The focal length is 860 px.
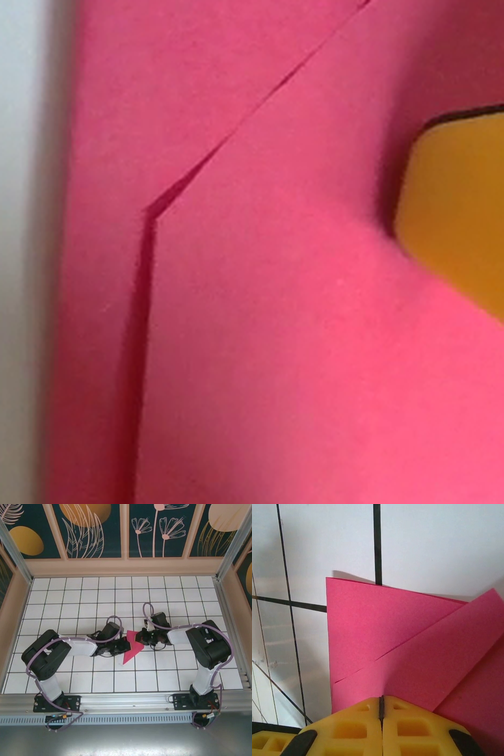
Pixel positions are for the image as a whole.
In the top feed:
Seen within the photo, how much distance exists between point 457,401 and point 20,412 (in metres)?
0.06

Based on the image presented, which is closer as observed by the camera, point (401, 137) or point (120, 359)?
point (120, 359)

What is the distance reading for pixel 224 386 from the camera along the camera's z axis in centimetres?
9.2

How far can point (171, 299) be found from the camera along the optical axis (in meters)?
0.09

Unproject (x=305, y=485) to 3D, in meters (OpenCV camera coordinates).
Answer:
(0.007, 0.028, 0.101)

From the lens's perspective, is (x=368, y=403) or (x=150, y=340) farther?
(x=368, y=403)

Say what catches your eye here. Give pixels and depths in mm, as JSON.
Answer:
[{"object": "paper", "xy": [314, 364], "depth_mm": 100}]

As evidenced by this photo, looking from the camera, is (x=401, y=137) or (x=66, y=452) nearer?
(x=66, y=452)

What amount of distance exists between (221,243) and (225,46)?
0.77 inches

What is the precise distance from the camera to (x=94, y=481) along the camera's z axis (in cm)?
8.4

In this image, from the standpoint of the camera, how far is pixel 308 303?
0.10 m

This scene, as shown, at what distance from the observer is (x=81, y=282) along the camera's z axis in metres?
0.08

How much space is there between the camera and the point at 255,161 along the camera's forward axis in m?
0.09

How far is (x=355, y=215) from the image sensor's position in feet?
0.33

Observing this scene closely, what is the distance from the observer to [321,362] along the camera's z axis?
3.95 inches

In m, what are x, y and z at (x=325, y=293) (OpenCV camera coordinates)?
(0.009, 0.005, 0.100)

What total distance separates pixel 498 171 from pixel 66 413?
5.1 centimetres
